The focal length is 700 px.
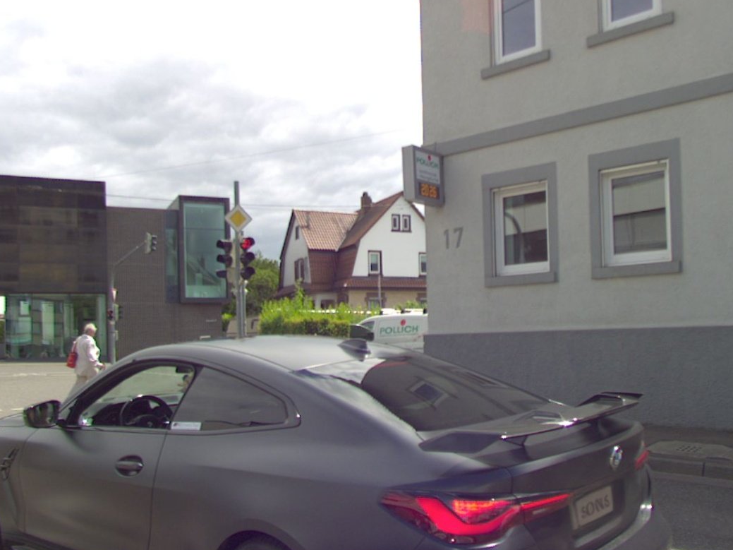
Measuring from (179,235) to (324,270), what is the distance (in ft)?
34.1

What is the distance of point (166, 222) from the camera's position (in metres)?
41.7

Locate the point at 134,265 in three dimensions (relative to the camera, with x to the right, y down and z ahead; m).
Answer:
(-13.44, -0.50, 40.47)

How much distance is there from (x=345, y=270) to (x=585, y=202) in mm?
36746

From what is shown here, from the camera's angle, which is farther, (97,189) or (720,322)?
(97,189)

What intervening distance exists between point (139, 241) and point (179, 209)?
9.64 feet

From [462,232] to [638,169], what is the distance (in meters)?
2.69

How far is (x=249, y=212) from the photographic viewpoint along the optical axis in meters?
16.2

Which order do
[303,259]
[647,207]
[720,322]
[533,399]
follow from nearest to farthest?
1. [533,399]
2. [720,322]
3. [647,207]
4. [303,259]

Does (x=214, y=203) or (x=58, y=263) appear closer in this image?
(x=58, y=263)

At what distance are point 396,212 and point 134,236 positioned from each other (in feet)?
55.8

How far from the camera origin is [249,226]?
45.9ft

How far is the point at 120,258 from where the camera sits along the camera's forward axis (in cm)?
4020

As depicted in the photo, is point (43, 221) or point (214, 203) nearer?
point (43, 221)

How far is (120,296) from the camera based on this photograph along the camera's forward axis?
1575 inches

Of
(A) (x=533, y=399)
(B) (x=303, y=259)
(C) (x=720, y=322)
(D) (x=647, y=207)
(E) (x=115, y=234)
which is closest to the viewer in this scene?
(A) (x=533, y=399)

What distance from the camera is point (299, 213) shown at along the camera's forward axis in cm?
5030

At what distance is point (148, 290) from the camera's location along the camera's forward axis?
133ft

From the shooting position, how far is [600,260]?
9621mm

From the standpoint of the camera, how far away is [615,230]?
9.75m

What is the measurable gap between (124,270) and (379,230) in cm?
1634

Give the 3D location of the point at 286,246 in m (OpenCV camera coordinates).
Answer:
(-5.88, -2.01, 51.87)

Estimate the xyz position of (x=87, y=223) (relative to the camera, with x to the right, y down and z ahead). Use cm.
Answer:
(-1567, -278, 3919)
